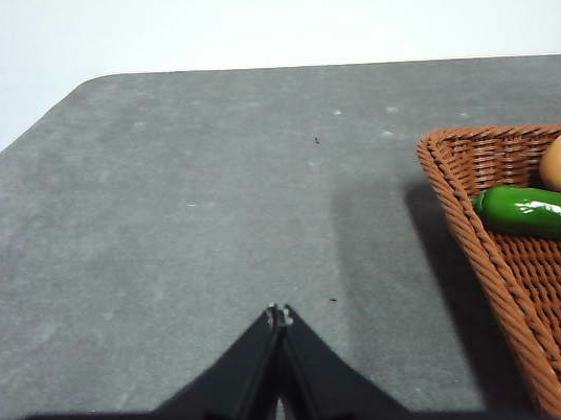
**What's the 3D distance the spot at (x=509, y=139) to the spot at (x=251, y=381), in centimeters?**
33.5cm

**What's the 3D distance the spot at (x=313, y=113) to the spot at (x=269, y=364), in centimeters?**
49.9cm

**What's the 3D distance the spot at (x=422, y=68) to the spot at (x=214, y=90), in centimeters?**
30.4cm

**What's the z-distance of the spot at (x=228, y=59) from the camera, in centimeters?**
73.9cm

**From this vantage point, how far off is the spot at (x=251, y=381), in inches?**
3.4in

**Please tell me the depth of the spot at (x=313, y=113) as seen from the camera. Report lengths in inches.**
22.8in

